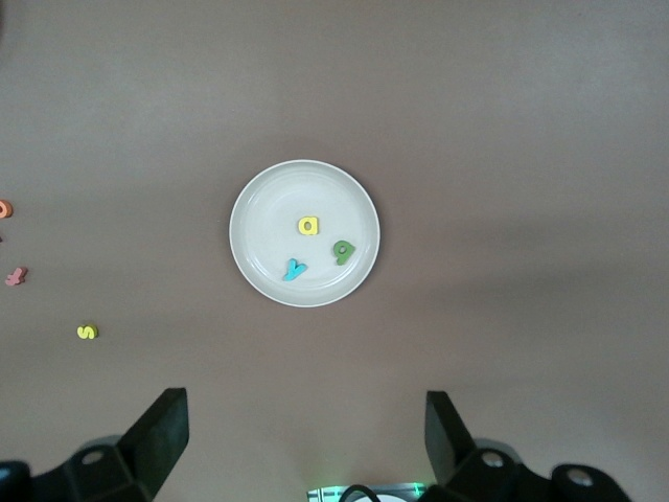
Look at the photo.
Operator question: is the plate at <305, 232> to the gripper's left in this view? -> yes
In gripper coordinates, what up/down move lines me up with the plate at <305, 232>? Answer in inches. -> up: 1.6
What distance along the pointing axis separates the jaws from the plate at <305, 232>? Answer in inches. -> 15.5
